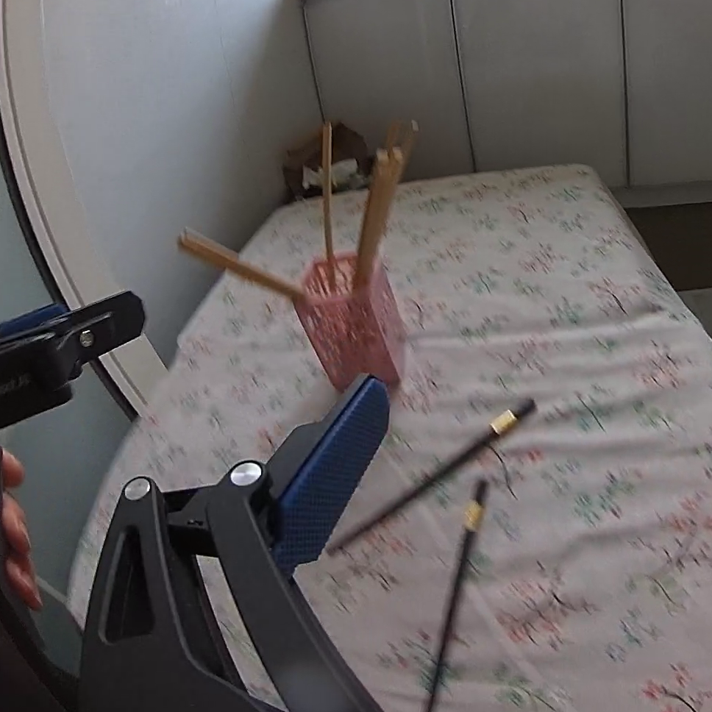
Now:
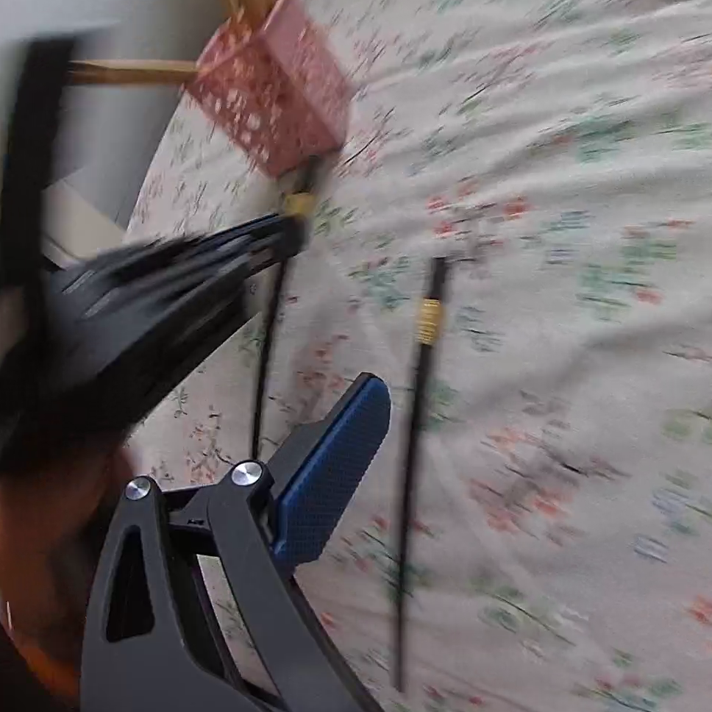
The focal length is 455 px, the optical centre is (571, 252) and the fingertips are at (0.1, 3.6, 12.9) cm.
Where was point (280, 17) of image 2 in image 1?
[376, 280]
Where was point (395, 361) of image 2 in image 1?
[446, 538]
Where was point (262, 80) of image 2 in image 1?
[357, 324]
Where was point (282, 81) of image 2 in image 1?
[373, 330]
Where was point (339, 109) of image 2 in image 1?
[398, 352]
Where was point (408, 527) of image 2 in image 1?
[448, 639]
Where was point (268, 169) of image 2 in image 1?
[334, 381]
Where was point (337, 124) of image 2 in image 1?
[398, 364]
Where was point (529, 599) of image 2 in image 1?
[533, 683]
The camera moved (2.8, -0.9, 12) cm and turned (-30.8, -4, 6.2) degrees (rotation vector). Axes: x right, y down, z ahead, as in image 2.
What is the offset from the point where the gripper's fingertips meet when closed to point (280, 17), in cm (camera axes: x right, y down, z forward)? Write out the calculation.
In image 1: (376, 280)
Lens distortion: too large to triangulate
Estimated depth ≈ 19.5 cm
Right of the camera ≈ -16.7 cm
Down from the camera ≈ -13.5 cm
From the fingertips = (right, down, depth) - fingertips = (-16.7, -13.5, 19.5) - (0.1, 3.6, 12.9) = (-16.8, -17.1, 6.6) cm
Is that point where the fingertips would close? no
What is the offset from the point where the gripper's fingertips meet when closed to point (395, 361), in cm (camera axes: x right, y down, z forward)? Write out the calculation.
In image 1: (446, 538)
Lens distortion: large, but it mostly cancels out here
With the camera's turn undone = (446, 538) rotated by (30.8, 4, -6.2) degrees = (511, 269)
Disparity in x = 511 - 395 = 116 px
Pixels from centre = 511 - 571 = -60 px
Depth = (focal length * move right - pixels from centre * move ahead) / disparity = (455 * 2.8 - (-60) * 12) / 116 = (1274 - (-720)) / 116 = 1994 / 116 = 17.2 cm
Right of the camera ≈ -7.2 cm
Down from the camera ≈ 4.4 cm
From the fingertips = (right, down, depth) - fingertips = (-7.2, 4.4, 17.2) - (0.1, 3.6, 12.9) = (-7.3, 0.8, 4.3) cm
Is that point where the fingertips would close? no
